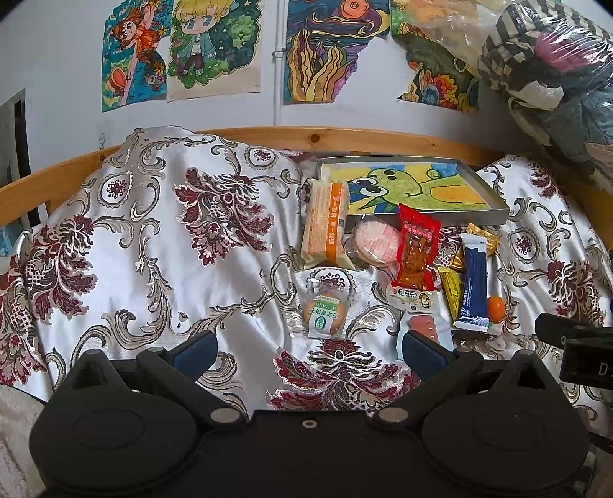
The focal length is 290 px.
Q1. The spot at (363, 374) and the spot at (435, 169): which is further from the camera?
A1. The spot at (435, 169), I'd say.

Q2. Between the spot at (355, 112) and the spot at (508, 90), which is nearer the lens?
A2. the spot at (508, 90)

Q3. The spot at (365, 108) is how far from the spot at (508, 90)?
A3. approx 359 mm

